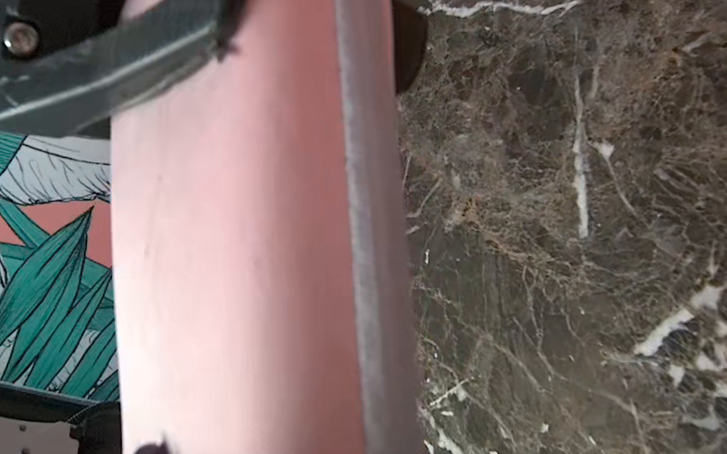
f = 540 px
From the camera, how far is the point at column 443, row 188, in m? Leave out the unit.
0.379
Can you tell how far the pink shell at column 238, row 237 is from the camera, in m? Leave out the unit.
0.077
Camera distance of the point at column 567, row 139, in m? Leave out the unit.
0.309
